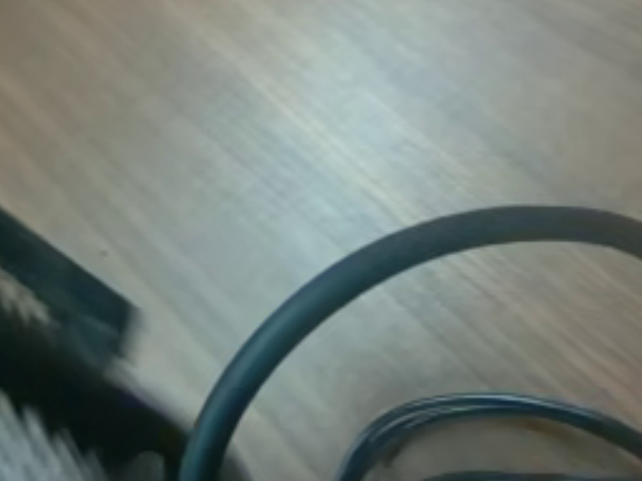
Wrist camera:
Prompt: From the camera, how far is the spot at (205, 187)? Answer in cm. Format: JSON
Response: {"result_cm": 35.3}

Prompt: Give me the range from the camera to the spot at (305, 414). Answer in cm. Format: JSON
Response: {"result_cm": 30.6}

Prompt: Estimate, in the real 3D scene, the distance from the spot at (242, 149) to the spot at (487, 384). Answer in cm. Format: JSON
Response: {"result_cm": 14.0}

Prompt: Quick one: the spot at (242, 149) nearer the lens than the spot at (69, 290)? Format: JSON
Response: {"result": false}

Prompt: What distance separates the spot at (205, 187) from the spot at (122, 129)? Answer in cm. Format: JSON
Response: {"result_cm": 5.9}

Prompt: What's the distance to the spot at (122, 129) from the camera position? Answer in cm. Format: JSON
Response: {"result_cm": 37.8}

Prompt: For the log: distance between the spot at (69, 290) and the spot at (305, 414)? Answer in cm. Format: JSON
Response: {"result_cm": 13.1}

